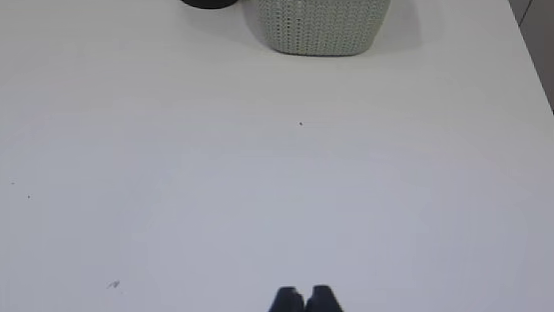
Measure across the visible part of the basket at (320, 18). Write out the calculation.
Actual span ~ 13.5 cm
Opposite edges: (257, 17), (384, 17)
Span in the image = 384 - 257 = 127 px
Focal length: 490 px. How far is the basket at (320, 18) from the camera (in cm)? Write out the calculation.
Distance = focal length * actual span / span in the image = 490 * 13.5 / 127 = 52.1 cm
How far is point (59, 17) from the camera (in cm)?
55.3
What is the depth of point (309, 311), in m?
0.102
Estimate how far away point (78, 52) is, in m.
0.518
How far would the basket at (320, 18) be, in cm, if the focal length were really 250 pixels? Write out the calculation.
Distance = focal length * actual span / span in the image = 250 * 13.5 / 127 = 26.6 cm
